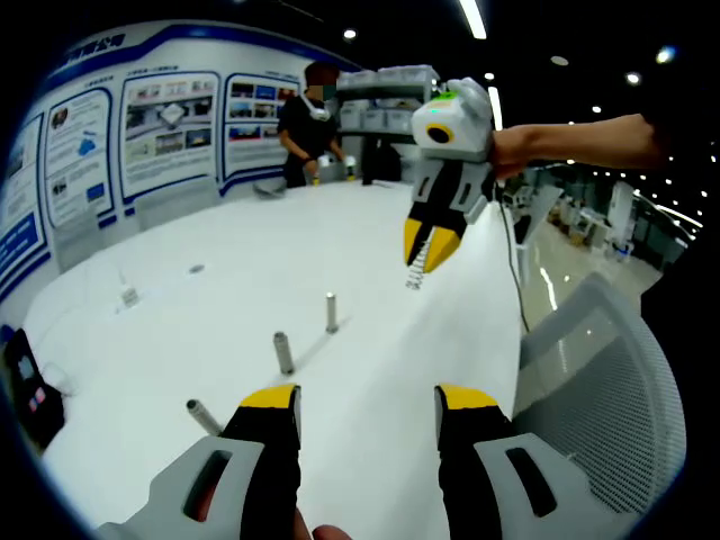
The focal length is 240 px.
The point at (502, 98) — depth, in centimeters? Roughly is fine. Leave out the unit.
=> 357
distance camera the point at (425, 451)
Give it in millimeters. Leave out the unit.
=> 171
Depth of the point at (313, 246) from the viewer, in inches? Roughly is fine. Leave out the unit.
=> 22
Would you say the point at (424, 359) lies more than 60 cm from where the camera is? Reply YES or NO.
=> NO
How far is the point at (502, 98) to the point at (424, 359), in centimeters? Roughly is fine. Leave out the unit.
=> 608
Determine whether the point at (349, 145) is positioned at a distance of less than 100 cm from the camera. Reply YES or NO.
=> NO
